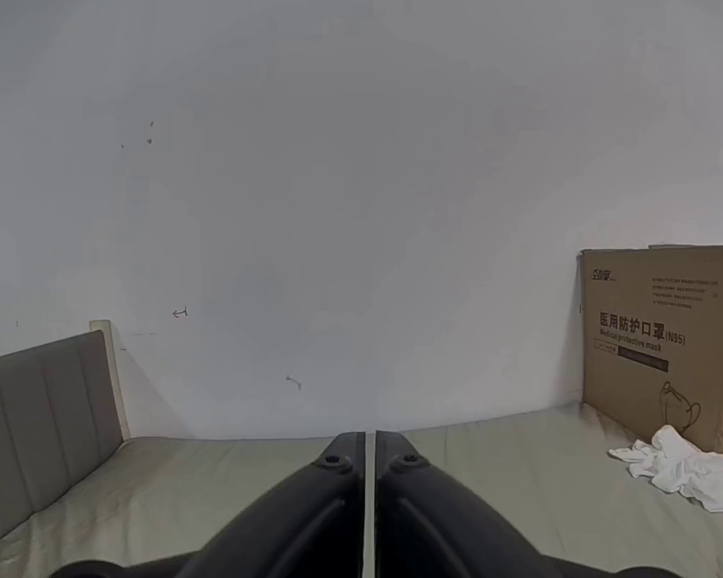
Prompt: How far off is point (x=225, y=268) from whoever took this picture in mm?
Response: Somewhere near 1128 millimetres.

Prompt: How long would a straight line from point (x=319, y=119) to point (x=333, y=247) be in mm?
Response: It comes to 386 millimetres.

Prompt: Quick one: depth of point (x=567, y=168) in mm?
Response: Estimated at 1137 millimetres.

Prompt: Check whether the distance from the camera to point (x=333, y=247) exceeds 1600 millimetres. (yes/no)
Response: No.

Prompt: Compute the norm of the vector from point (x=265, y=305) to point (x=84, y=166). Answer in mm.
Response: About 795 millimetres, straight-line.

